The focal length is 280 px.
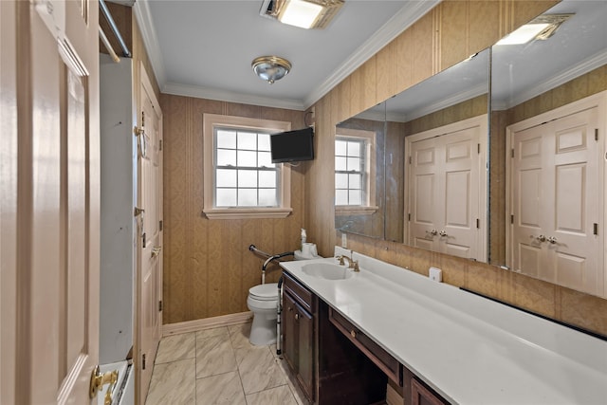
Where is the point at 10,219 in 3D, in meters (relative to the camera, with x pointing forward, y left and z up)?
(0.34, 0.35, -0.02)

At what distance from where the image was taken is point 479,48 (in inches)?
53.1

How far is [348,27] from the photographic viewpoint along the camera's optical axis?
188 cm

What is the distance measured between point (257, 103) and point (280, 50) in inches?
41.1

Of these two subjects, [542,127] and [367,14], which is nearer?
[542,127]

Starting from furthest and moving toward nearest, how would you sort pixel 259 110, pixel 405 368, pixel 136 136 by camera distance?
pixel 259 110 → pixel 136 136 → pixel 405 368

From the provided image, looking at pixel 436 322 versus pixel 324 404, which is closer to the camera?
pixel 436 322

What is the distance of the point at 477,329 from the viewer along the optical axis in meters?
1.26

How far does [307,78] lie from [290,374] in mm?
2569

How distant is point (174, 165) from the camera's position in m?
2.88

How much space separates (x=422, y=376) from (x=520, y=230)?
72cm

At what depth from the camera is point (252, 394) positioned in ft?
6.64

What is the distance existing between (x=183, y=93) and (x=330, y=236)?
81.9 inches

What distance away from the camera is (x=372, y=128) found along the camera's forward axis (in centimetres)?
212

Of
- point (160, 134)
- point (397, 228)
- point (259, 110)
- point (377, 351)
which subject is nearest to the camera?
point (377, 351)

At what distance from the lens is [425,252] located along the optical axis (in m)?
1.70

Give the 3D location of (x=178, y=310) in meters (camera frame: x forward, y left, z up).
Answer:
(2.90, 1.28, -1.11)

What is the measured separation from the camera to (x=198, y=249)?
9.80ft

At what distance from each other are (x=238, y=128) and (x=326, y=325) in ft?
7.55

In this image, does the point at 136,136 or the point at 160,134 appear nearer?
the point at 136,136

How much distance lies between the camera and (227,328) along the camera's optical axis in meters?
3.00

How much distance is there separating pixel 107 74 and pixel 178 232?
1.81 metres

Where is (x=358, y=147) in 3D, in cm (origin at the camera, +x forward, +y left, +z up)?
(232, -45, 45)
